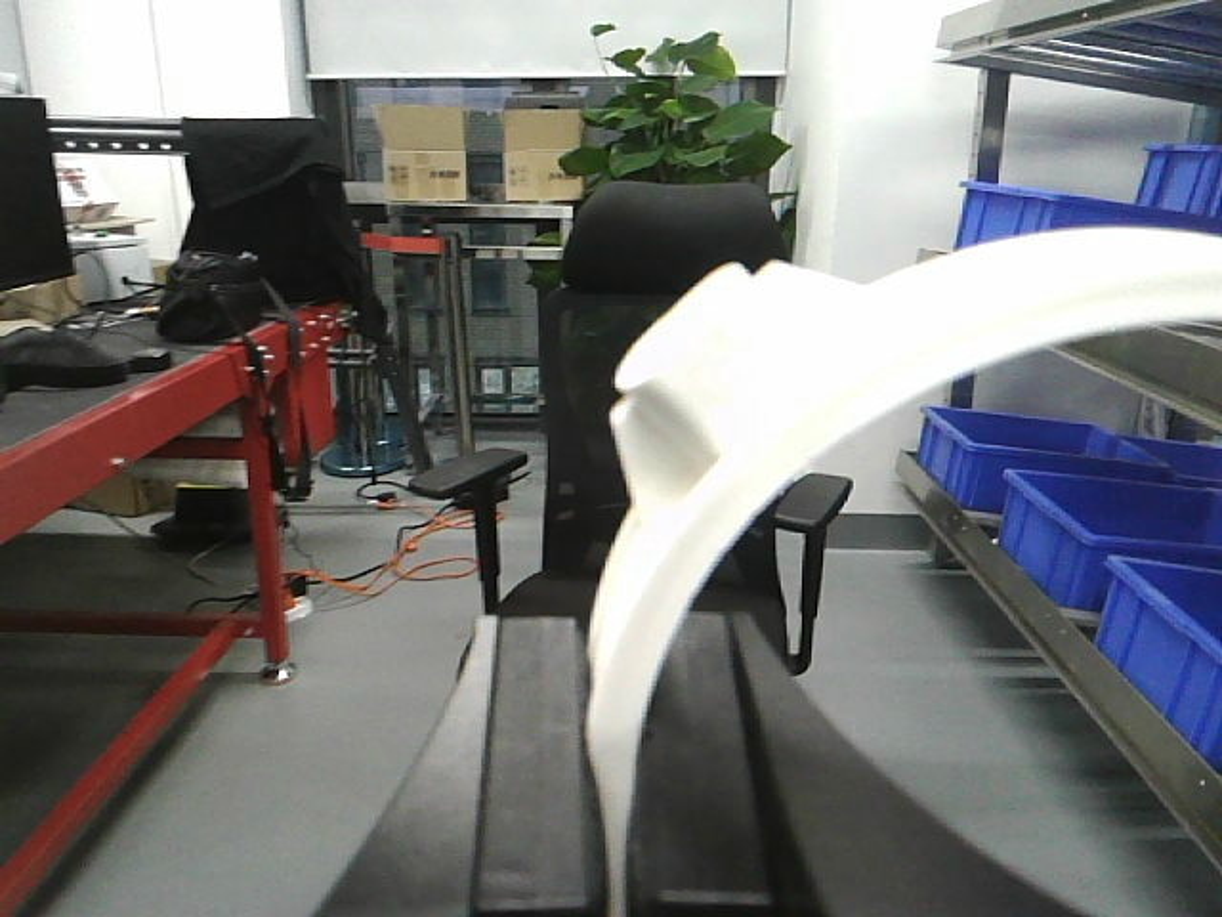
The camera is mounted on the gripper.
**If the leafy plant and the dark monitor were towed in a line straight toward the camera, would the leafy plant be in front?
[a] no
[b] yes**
a

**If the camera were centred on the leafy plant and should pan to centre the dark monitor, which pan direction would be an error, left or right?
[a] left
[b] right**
b

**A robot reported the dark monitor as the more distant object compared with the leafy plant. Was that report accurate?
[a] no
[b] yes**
a

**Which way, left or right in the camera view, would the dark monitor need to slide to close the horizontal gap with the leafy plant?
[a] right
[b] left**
a

